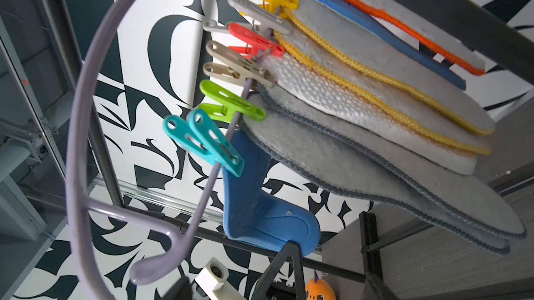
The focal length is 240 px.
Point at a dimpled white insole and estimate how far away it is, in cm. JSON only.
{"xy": [300, 81], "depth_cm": 19.3}
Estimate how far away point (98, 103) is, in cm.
64.0
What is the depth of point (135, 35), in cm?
49.8
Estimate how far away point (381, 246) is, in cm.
65.8
